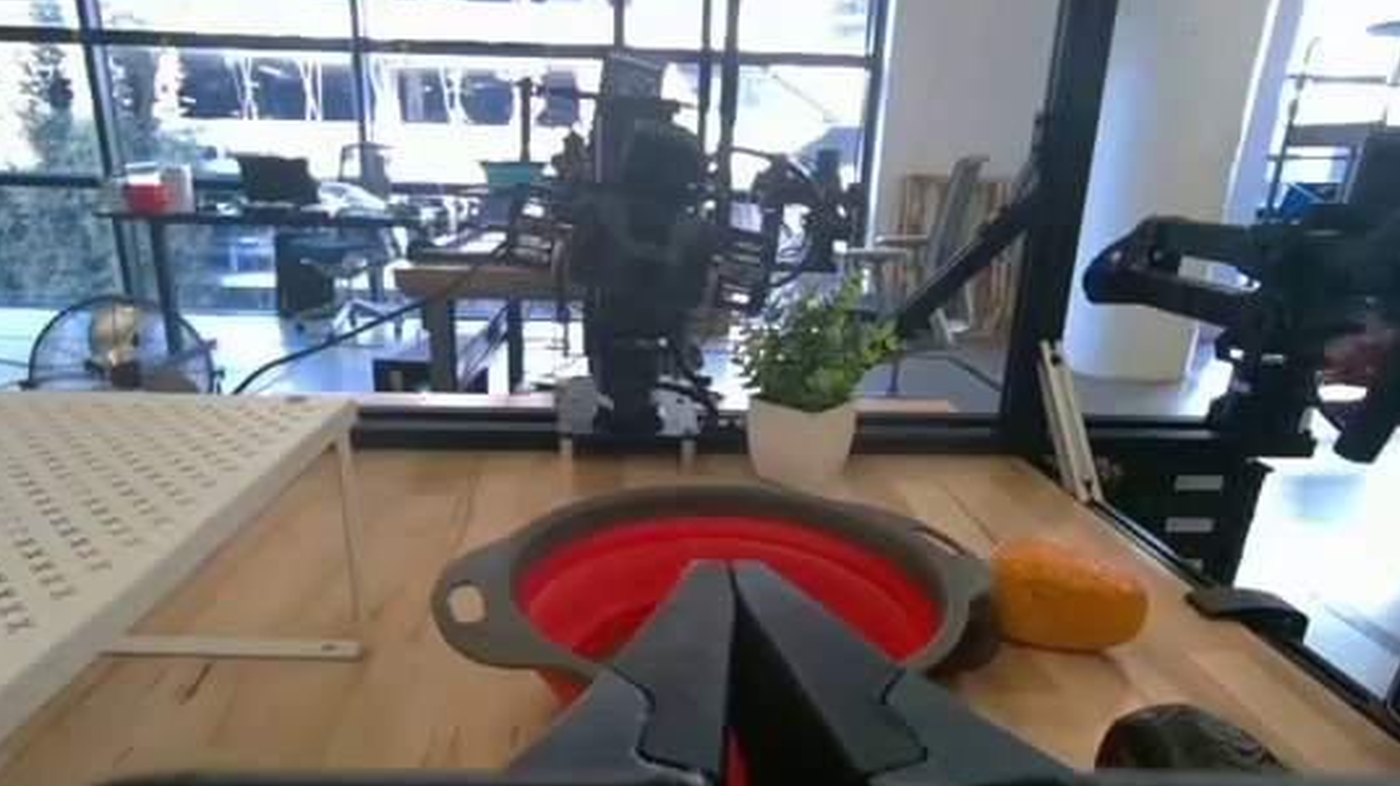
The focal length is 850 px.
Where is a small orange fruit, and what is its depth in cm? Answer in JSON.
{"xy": [1069, 601], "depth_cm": 45.1}
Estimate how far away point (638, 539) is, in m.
0.44
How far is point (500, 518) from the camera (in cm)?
61.3
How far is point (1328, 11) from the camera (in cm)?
390.8
